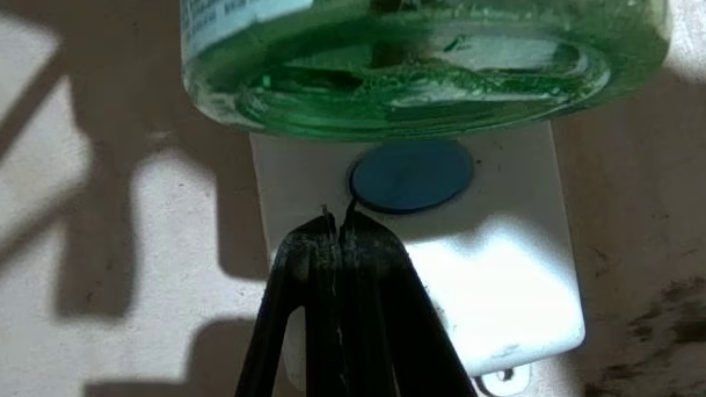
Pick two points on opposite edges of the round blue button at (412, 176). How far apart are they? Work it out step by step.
True size: about 2.1 cm
Endpoints: (349, 180), (472, 174)
Size in pixels = sqrt((472 - 349)^2 + (180 - 174)^2) = 123 px
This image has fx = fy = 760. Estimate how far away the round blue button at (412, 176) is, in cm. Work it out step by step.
Distance from the camera = focal length * true size / size in pixels = 760 * 2.1 / 123 = 13.0 cm
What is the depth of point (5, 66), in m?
0.180
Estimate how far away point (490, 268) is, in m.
0.133
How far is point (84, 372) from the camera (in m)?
0.172
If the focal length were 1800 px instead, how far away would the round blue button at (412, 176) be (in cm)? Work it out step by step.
Distance from the camera = focal length * true size / size in pixels = 1800 * 2.1 / 123 = 30.7 cm
